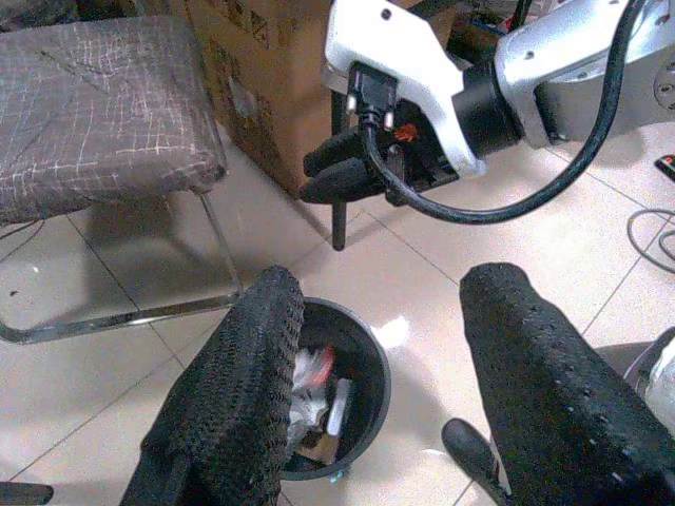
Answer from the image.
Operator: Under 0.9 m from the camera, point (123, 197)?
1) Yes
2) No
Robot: 1
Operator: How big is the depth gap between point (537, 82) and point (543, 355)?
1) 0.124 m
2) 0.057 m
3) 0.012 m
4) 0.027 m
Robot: 1
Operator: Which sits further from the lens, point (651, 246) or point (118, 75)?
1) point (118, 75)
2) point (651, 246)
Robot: 2
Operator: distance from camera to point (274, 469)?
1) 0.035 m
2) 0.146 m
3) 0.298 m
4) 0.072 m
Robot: 4
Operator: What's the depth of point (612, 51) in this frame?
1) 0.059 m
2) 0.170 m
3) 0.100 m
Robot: 2
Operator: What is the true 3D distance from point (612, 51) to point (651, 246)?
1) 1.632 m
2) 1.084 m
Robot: 2
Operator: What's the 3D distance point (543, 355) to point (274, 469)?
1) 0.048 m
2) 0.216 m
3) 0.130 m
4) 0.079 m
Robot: 1
